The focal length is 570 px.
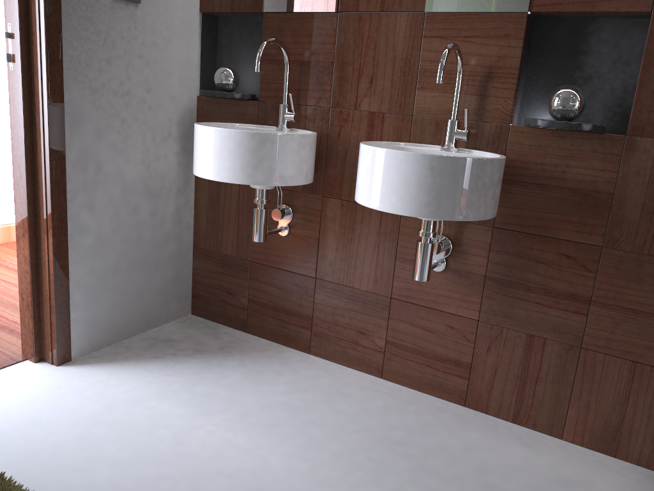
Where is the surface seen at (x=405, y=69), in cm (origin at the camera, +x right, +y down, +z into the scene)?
(26, -57, 185)

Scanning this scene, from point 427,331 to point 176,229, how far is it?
1.11m

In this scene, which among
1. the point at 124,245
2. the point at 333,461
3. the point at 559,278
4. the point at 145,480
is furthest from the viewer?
the point at 124,245

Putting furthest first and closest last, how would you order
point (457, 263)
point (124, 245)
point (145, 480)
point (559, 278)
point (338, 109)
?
point (124, 245), point (338, 109), point (457, 263), point (559, 278), point (145, 480)

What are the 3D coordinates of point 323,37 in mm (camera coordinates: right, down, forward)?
(-12, -725, 1976)

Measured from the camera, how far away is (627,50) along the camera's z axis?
163cm

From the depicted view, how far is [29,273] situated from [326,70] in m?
1.23

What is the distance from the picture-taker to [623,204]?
5.23 feet

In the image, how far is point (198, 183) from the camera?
2.38m

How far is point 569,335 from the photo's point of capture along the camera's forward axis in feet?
5.67

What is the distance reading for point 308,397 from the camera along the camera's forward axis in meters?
1.92

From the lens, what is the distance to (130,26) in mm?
1971

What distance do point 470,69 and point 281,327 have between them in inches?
47.5

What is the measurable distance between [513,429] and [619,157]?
2.97 ft

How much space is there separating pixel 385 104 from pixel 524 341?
89cm

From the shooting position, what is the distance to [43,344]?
1.99 m

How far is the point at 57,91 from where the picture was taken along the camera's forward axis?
178 centimetres

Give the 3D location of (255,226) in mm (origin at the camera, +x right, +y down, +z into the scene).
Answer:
(-259, -68, 2040)

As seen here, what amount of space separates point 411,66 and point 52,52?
1.12 m

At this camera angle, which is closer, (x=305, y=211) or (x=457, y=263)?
(x=457, y=263)

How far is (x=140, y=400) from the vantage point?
1814 mm

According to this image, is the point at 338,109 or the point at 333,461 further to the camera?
the point at 338,109
